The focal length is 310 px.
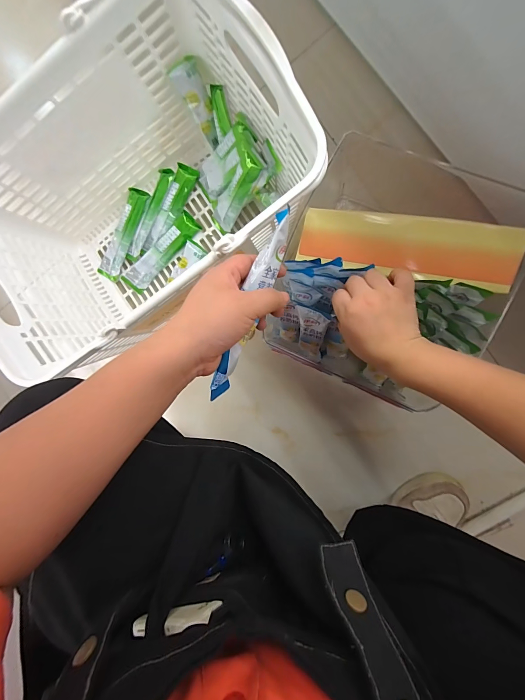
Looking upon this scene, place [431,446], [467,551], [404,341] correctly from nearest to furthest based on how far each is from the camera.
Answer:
[467,551] < [404,341] < [431,446]

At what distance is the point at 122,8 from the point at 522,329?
2.160ft

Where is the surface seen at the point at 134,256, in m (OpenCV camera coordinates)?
(-0.228, -0.167, 0.556)

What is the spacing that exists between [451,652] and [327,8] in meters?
0.793

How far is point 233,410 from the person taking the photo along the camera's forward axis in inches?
21.76

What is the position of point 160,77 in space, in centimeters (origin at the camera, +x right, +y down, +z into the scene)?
(-13.6, -36.4, 41.9)

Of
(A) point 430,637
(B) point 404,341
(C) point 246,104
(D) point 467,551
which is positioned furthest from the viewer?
(C) point 246,104

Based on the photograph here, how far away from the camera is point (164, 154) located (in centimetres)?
51.3

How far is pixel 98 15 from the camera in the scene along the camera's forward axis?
1.105 feet

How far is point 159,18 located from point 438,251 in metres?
0.428

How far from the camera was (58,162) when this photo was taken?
1.443ft

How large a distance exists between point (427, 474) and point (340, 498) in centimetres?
14.6

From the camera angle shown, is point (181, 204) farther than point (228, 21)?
Yes

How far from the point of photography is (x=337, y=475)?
53.7 centimetres

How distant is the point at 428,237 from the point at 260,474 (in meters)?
0.340

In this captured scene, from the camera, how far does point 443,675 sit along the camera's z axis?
18.8cm

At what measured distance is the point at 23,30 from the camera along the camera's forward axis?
0.570m

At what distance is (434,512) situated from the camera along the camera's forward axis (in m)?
0.468

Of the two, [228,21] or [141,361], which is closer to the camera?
[141,361]

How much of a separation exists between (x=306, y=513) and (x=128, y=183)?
0.563m

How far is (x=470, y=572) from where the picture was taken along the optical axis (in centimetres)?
22.5

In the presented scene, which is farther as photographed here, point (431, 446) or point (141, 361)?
point (431, 446)

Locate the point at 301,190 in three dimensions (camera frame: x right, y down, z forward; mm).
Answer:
(38, -155, 303)
